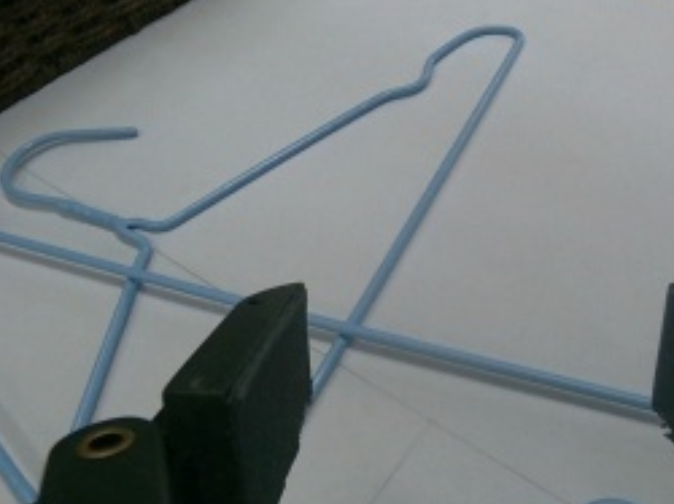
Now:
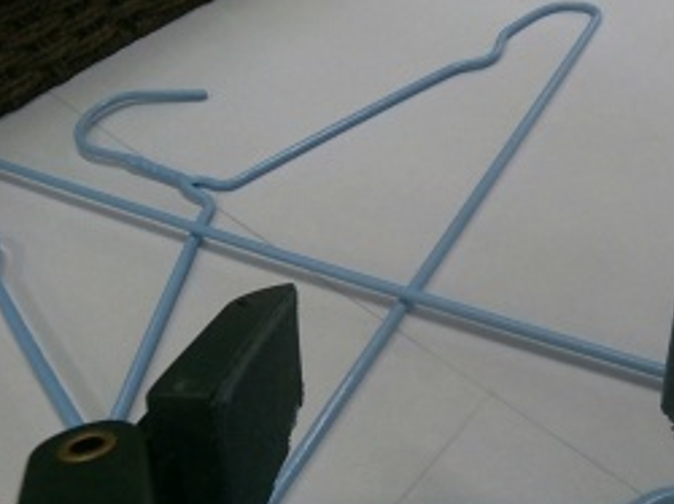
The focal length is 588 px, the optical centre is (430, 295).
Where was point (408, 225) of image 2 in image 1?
[345, 258]
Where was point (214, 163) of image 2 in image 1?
[148, 203]
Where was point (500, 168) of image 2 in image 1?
[432, 196]
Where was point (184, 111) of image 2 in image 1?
[114, 150]
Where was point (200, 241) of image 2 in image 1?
[138, 285]
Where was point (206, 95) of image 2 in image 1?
[136, 132]
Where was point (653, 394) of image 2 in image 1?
[586, 412]
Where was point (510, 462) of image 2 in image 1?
[452, 487]
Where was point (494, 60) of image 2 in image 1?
[423, 87]
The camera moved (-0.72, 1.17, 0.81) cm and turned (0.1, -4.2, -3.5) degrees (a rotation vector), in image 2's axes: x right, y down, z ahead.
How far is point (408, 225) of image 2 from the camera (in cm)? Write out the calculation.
Same point in image 1: (345, 258)
Lens distortion: small
With the camera's turn undone = (345, 258) rotated by (-0.1, 4.2, 3.5) degrees = (391, 256)
Disparity in y = 256 - 225 = 31 px
Pixels from centre = 256 - 295 = -39 px
Depth = (focal length * move down - pixels from centre * move ahead) / disparity = (588 * 1.17 - (-39) * 0.81) / 31 = (687.96 - (-31.59)) / 31 = 719.55 / 31 = 23.2 cm
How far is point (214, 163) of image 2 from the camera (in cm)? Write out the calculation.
Same point in image 1: (148, 203)
Lens distortion: small
With the camera's turn undone = (148, 203) rotated by (-0.1, 4.2, 3.5) degrees = (205, 192)
Disparity in y = 192 - 163 = 29 px
Pixels from centre = 192 - 295 = -103 px
Depth = (focal length * move down - pixels from centre * move ahead) / disparity = (588 * 1.17 - (-103) * 0.81) / 29 = (687.96 - (-83.43)) / 29 = 771.39 / 29 = 26.6 cm
